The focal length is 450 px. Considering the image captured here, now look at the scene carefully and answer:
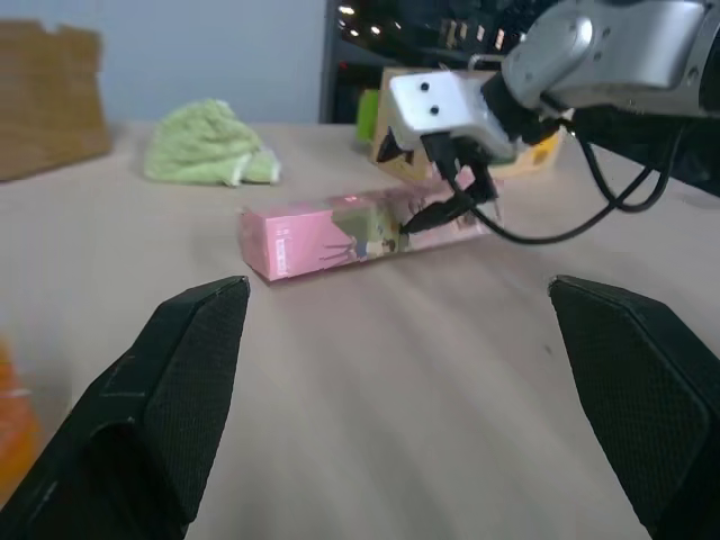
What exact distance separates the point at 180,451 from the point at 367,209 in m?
0.295

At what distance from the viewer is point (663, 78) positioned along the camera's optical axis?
8.59 inches

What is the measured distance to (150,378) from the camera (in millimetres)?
61

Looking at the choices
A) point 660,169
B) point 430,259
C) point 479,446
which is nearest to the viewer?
point 479,446

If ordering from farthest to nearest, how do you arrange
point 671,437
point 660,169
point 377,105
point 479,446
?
1. point 377,105
2. point 660,169
3. point 479,446
4. point 671,437

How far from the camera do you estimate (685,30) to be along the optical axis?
0.212 meters

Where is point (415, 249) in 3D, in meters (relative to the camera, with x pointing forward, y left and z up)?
(0.387, -0.048, 0.019)

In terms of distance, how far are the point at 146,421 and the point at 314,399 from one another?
0.197 m

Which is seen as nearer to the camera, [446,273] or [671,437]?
[671,437]

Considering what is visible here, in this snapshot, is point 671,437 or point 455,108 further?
point 455,108

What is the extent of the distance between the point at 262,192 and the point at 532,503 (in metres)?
0.401

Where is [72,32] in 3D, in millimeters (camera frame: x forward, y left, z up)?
(456, 298, 248)

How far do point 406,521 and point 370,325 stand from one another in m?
0.140

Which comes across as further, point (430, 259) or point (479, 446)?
point (430, 259)

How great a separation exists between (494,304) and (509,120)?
0.455 ft

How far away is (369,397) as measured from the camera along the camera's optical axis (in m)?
0.253

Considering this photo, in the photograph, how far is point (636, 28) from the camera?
0.731 feet

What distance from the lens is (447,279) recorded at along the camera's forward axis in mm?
378

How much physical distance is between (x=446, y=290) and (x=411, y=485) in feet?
0.596

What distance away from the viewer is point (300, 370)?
0.873 ft

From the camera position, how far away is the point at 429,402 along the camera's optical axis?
10.00 inches

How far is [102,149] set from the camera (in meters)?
0.505

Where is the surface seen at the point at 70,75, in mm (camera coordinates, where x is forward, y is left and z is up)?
(437, 288, 194)
